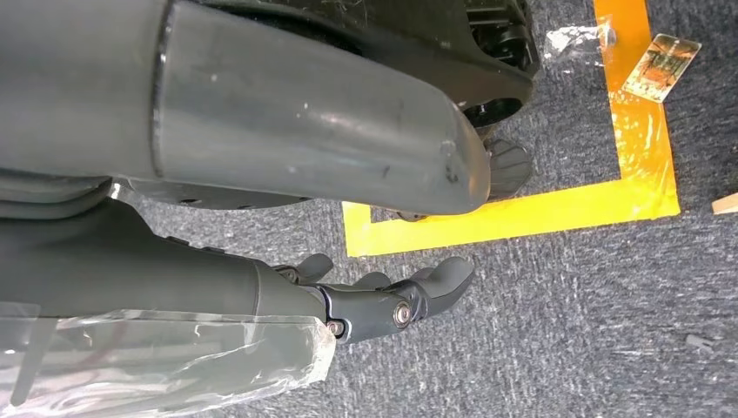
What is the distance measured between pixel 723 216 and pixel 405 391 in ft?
2.112

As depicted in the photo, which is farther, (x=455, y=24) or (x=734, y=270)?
(x=734, y=270)

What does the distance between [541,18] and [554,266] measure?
476 millimetres

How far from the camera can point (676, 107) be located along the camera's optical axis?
607 millimetres

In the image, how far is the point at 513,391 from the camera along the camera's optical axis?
69.6 centimetres

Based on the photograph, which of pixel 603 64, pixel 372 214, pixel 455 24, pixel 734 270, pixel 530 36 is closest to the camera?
pixel 455 24

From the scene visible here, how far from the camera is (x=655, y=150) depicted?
615mm

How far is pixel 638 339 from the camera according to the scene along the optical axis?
606mm

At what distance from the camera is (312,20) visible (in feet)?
0.473

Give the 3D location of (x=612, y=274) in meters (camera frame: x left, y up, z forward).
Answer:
(-0.415, -0.103, 0.630)

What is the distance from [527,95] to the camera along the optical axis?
27.3 centimetres

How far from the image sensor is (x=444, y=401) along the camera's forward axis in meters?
0.762

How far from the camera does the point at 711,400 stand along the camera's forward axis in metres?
0.561

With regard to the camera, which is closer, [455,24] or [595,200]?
[455,24]

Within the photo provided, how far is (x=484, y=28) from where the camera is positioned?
249 mm

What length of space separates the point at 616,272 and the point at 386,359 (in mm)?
485

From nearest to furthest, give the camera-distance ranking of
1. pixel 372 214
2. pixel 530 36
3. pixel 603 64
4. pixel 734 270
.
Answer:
1. pixel 530 36
2. pixel 734 270
3. pixel 603 64
4. pixel 372 214

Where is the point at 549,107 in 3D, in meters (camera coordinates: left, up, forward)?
(-0.343, 0.201, 0.702)

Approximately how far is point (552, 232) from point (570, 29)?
382 millimetres

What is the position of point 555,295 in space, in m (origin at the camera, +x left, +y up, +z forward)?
(-0.339, -0.147, 0.670)

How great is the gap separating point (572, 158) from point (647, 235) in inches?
6.95

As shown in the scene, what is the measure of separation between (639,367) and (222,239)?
3.460 feet
